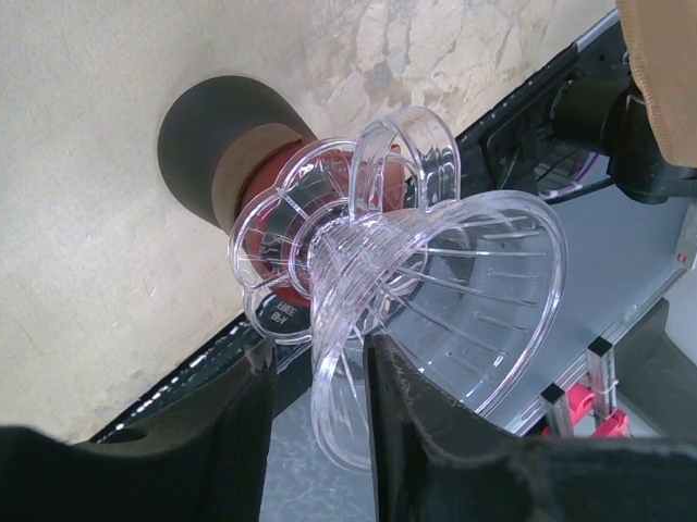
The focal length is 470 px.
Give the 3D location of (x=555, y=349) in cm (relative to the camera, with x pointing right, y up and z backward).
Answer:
(31.0, -13.3, -69.3)

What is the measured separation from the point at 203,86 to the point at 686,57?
227 millimetres

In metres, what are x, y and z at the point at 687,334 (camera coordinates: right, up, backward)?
(1.721, -0.373, -2.327)

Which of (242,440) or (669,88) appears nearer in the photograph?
(242,440)

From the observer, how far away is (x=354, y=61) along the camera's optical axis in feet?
1.037

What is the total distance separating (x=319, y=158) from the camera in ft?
0.596

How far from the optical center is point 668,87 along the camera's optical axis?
0.549 feet

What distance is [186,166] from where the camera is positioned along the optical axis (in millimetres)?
256

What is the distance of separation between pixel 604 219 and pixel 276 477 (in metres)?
0.502

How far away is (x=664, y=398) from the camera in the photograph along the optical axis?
2143 mm

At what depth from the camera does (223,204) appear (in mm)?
214

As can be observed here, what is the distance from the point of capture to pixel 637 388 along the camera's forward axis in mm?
2213

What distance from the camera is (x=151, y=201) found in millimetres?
288

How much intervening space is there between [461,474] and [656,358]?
271.1 centimetres

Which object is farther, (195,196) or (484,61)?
(484,61)

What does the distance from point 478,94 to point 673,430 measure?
2326 millimetres

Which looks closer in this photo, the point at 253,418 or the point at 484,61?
the point at 253,418

